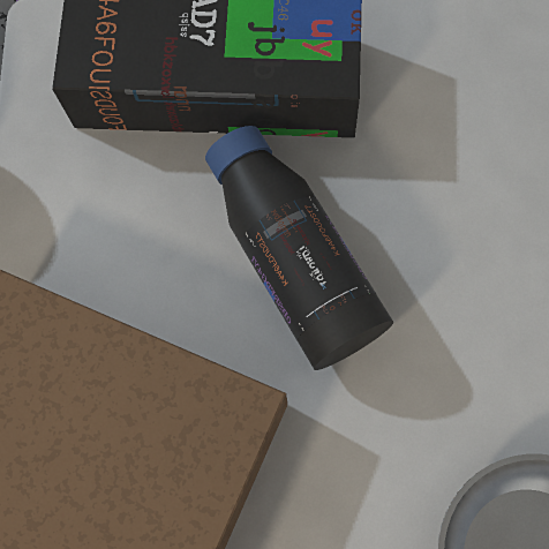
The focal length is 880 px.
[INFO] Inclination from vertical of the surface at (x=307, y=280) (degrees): 74
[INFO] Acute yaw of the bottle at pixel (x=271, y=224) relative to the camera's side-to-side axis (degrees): 60
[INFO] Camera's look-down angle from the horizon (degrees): 74
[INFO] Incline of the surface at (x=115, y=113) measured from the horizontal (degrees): 90
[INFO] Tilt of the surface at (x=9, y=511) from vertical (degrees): 90
